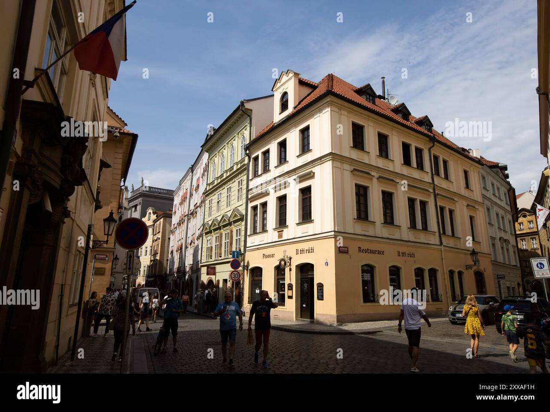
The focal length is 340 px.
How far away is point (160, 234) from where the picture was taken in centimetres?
6174

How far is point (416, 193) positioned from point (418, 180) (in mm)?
993

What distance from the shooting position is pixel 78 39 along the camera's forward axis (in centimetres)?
784

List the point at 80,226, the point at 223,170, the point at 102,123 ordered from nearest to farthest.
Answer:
the point at 80,226 → the point at 102,123 → the point at 223,170

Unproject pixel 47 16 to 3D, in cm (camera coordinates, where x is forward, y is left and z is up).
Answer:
(570, 384, 321)

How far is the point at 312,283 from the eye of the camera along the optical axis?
63.0 feet

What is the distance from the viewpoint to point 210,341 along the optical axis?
1227 centimetres

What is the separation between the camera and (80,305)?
9.29 meters

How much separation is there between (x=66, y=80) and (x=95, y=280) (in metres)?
16.9

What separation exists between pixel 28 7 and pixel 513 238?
151 feet

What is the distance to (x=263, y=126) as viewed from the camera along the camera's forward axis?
28109 millimetres

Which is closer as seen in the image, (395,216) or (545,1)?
(545,1)

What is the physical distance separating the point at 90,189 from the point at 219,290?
19.2m

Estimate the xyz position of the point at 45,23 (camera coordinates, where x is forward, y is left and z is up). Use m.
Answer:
(5.69, 3.86, 3.09)

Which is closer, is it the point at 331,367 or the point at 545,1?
the point at 331,367

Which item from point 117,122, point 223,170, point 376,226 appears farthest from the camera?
point 223,170

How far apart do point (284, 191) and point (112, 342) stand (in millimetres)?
13011

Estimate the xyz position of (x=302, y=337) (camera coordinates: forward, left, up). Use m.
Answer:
(14.05, -1.15, -5.47)

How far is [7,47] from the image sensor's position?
14.6 ft

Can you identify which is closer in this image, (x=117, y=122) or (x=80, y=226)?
(x=80, y=226)

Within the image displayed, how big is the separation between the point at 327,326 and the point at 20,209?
48.6ft

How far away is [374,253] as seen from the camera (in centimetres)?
1935

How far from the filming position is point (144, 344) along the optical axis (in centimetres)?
1200
